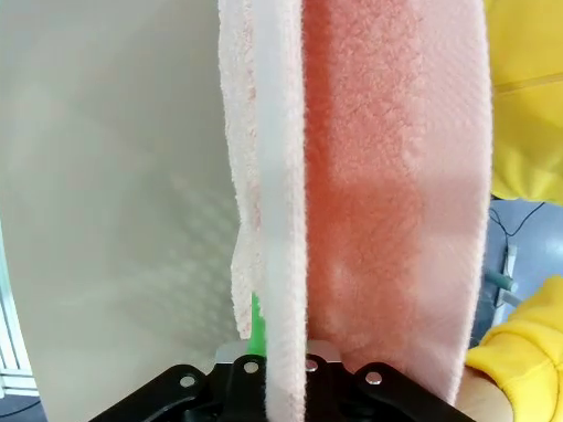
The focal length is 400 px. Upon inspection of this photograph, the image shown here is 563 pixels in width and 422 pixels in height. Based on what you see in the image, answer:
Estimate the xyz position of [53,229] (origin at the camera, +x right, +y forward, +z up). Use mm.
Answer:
(-271, 424, -21)

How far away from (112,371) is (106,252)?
0.172m

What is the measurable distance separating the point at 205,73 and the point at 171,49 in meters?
0.049

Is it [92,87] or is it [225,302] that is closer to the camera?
[92,87]

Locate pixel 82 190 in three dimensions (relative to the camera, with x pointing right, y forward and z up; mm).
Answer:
(-231, 425, 24)

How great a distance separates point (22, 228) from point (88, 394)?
9.88 inches

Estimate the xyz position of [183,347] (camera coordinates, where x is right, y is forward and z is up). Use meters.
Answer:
(-0.128, 0.497, -0.180)

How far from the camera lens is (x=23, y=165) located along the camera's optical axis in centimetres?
39.9

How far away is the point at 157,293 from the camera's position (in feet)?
1.553

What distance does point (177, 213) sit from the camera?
1.512 ft

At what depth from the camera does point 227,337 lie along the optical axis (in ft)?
1.671

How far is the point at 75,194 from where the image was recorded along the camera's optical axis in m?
0.424

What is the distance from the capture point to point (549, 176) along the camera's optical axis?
406mm

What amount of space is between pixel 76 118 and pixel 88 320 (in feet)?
0.827

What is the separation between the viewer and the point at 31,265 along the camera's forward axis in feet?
1.389

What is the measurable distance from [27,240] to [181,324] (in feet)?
0.735

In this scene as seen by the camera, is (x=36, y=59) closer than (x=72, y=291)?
Yes

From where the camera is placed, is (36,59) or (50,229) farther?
(50,229)

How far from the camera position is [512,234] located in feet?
5.718

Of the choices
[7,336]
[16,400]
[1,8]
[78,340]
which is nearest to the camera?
[1,8]

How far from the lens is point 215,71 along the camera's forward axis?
0.439m

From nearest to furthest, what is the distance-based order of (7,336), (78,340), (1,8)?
(1,8) < (78,340) < (7,336)

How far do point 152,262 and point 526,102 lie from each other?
0.487 metres
